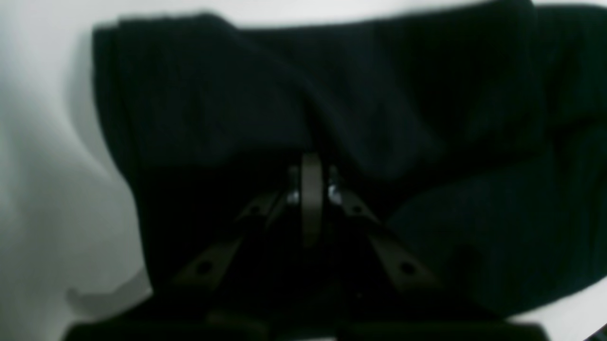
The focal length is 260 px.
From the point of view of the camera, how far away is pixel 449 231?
0.154 meters

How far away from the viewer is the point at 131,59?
11.5 centimetres

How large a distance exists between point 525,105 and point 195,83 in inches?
6.85

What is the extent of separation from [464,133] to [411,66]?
49 millimetres

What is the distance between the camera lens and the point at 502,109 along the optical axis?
0.141 m

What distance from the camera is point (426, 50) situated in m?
0.133

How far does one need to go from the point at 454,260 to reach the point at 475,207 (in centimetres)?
3.5

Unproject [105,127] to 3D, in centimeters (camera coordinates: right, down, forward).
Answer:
(-9.4, -2.1, 11.9)

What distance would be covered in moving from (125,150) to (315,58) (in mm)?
102

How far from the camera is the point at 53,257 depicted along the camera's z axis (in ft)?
0.401

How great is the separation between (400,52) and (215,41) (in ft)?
0.299

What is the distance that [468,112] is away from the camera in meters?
0.142

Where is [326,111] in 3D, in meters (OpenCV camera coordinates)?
(0.009, -0.032, 0.131)

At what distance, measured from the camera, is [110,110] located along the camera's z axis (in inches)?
4.64

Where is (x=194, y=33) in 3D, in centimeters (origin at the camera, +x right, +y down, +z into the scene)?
(-5.2, -6.4, 11.7)

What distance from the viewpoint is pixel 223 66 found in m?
0.121

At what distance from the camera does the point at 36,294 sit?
0.126m

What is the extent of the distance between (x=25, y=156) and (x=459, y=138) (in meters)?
0.211
